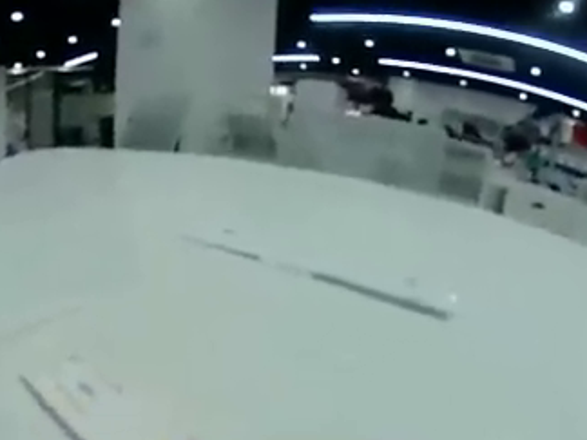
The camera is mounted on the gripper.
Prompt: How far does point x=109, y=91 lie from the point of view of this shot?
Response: About 4065 mm from the camera.

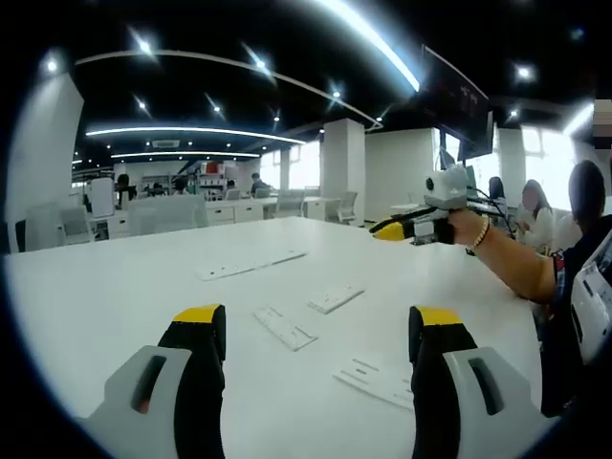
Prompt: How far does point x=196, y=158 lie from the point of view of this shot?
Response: About 5339 mm from the camera.

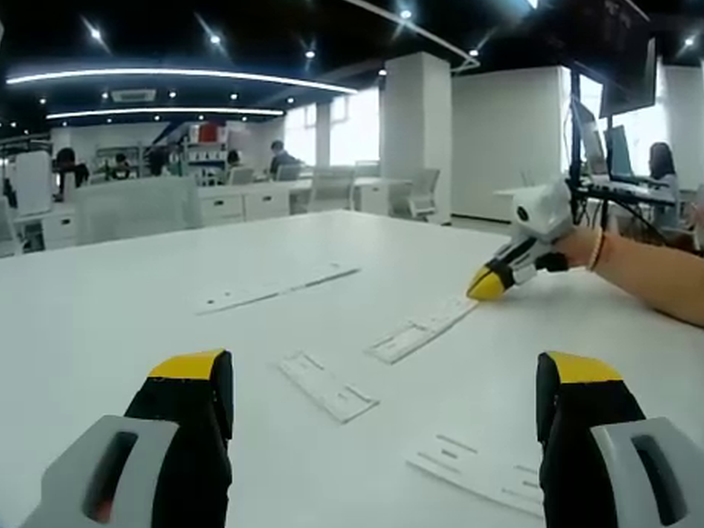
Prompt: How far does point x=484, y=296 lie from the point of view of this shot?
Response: About 472 mm from the camera.

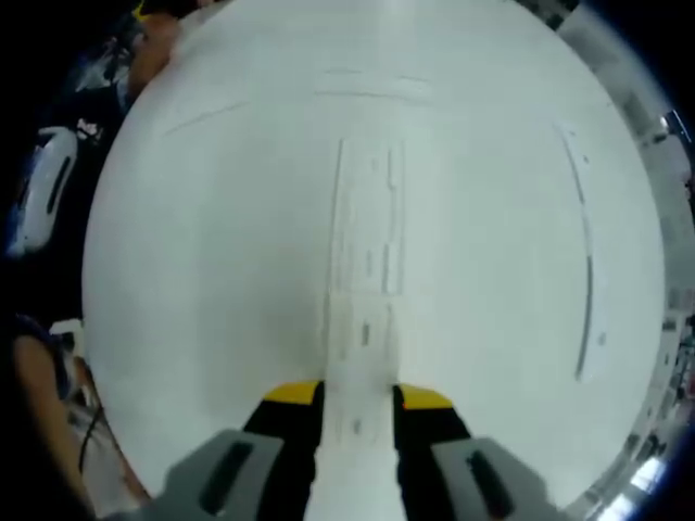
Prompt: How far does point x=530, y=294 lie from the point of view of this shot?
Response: About 121 mm from the camera.

